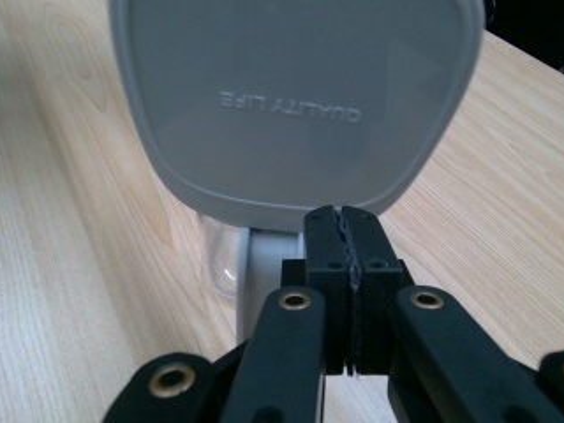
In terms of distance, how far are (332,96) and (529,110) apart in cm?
36.3

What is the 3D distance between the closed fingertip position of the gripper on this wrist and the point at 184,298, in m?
0.126

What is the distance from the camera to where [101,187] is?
0.255 m

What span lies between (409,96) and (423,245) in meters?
0.168

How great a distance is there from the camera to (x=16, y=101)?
0.303 meters

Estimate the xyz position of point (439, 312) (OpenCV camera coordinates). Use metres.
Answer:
(0.028, 0.018, 0.065)

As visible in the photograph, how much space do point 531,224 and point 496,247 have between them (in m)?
0.042

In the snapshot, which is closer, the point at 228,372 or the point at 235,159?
the point at 228,372

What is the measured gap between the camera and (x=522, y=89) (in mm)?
392

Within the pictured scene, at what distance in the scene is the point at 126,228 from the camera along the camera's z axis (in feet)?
0.776

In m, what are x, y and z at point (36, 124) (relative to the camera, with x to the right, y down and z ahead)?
(-0.178, -0.064, 0.289)

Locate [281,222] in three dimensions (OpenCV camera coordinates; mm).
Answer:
(0, 3, 113)

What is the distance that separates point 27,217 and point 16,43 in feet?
0.699

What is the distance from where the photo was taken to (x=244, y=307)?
121 millimetres

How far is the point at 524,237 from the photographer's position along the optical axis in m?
0.256

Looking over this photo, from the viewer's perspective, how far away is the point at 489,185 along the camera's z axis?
0.287 metres

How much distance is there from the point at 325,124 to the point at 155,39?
4.5 centimetres

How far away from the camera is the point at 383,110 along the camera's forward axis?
9.9 centimetres

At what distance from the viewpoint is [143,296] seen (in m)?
0.208

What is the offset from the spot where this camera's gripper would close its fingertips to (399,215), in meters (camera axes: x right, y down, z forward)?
(0.065, -0.003, 0.148)

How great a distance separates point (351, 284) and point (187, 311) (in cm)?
14.5

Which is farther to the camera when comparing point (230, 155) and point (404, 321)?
point (230, 155)

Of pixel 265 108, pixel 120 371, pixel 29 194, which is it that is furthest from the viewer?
pixel 29 194

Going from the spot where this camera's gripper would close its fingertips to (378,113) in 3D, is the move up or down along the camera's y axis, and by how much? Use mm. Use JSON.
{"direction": "up", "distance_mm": 32}

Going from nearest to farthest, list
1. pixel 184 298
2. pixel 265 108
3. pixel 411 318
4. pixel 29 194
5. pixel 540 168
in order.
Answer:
1. pixel 411 318
2. pixel 265 108
3. pixel 184 298
4. pixel 29 194
5. pixel 540 168

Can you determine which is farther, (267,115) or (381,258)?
(267,115)

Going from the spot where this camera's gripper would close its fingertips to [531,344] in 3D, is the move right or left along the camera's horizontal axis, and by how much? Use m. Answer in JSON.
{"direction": "right", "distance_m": 0.124}
